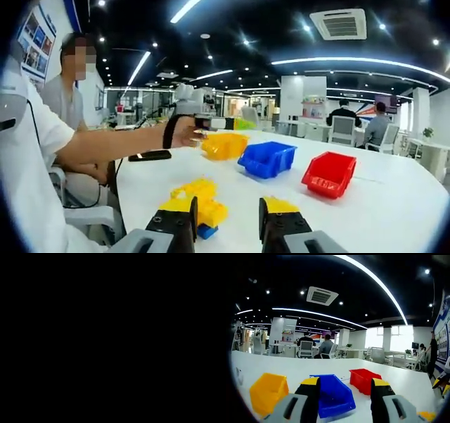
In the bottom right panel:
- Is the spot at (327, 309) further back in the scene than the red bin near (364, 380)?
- yes
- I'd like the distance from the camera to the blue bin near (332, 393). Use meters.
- The depth is 0.26 meters.
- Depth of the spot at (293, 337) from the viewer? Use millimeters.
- 3091 millimeters from the camera.
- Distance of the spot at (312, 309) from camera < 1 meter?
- no
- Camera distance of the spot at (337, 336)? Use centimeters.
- It's 581 centimeters away.
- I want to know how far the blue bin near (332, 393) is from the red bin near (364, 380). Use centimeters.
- The distance is about 14 centimeters.
